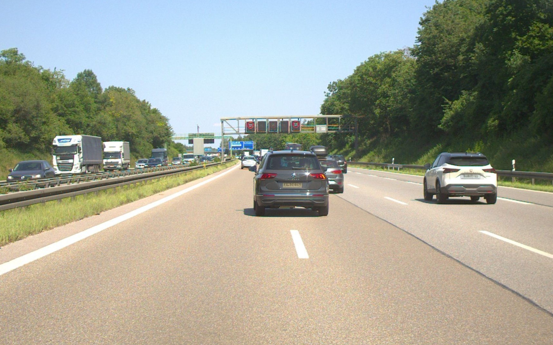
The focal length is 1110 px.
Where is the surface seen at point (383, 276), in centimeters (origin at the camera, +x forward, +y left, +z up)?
(1376, -133, -129)

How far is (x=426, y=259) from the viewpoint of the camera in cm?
1610

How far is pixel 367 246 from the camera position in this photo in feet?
59.3

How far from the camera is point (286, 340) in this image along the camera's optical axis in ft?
29.7

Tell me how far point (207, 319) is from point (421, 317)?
2.00 metres

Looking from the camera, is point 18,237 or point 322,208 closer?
point 18,237

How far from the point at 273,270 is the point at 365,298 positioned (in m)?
2.90

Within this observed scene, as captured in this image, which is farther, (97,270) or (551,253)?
(551,253)

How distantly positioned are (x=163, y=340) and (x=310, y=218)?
1678cm

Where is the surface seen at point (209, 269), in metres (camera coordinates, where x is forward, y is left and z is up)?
(14.45, 0.88, -1.26)

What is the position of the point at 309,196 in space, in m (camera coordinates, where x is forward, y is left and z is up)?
(25.01, -0.74, -0.53)

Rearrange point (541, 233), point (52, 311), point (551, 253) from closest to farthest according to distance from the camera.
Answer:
point (52, 311) < point (551, 253) < point (541, 233)

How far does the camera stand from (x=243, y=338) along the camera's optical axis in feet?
30.1

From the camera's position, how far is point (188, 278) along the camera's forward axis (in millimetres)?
13499

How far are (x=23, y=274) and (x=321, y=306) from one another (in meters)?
4.43

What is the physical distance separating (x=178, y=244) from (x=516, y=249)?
553cm

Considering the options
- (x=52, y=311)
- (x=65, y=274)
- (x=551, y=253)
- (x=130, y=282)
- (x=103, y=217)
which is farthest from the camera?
(x=103, y=217)

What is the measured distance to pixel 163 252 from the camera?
16.9m

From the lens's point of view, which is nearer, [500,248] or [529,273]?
[529,273]

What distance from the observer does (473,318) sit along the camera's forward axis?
10.3 metres

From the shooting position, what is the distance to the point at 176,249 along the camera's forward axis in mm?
17506

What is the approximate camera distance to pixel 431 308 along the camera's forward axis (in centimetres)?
1083

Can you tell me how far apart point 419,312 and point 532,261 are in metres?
5.74
